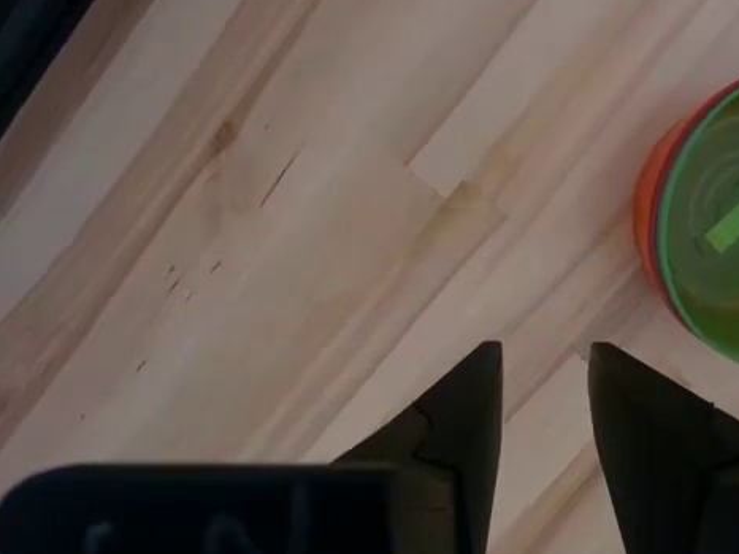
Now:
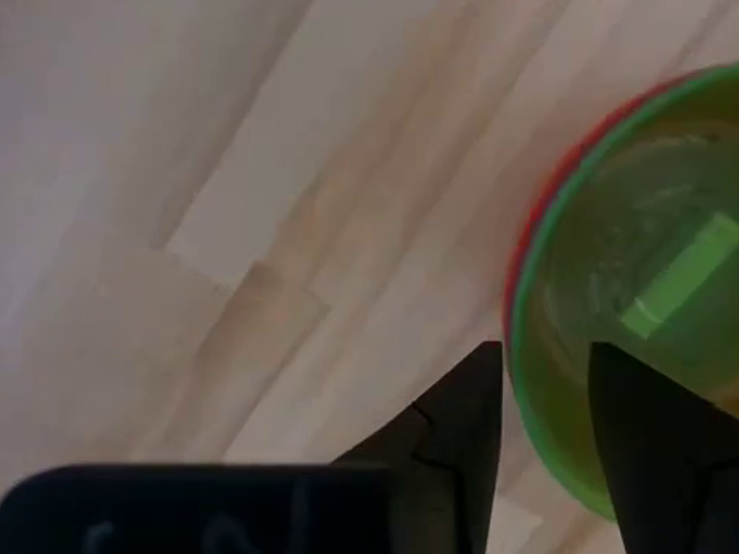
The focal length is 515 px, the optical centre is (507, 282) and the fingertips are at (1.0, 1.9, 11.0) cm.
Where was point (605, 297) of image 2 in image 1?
[697, 224]
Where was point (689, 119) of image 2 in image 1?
out of view
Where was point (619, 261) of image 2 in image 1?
[708, 198]
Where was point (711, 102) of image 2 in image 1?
out of view
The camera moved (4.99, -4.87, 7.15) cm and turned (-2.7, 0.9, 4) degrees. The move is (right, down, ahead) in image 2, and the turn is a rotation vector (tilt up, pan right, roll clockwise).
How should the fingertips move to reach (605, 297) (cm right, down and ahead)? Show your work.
Same point in image 1: (697, 224)
Lens distortion: small
Without the rotation = (697, 224) rotated by (2.7, -0.9, -4) degrees = (684, 187)
Disparity in y = 187 − 297 = -110 px
Pixels from centre = 187 − 282 = -95 px
Depth = (focal length × move down − pixels from centre × move ahead) / disparity = (515 × (-4.87) − (-95) × 7.15) / (-110) = (-2508.05 − (-679.25)) / (-110) = -1828.8 / (-110) = 16.6 cm
Right of the camera = (x − centre x) × depth / focal length = (605 − 507) × 16.6 / 515 = 3.2 cm
Down from the camera = (y − centre y) × depth / focal length = (297 − 282) × 16.6 / 515 = 0.5 cm
From the fingertips = (right, down, depth) − fingertips = (3.2, 0.5, 16.6) − (1.0, 1.9, 11.0) = (2.2, -1.4, 5.6) cm
Between the fingers? no
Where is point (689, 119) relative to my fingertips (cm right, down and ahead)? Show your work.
Same point in image 1: out of view, so can't triangulate
Depth by eye ≈ 14.5 cm
Right of the camera = (x − centre x) × depth / focal length = (689 − 507) × 14.5 / 515 = 5.1 cm
Down from the camera = (y − centre y) × depth / focal length = (119 − 282) × 14.5 / 515 = -4.6 cm
From the fingertips = (right, down, depth) − fingertips = (5.1, -4.6, 14.5) − (1.0, 1.9, 11.0) = (4.1, -6.5, 3.5) cm
Between the fingers? no
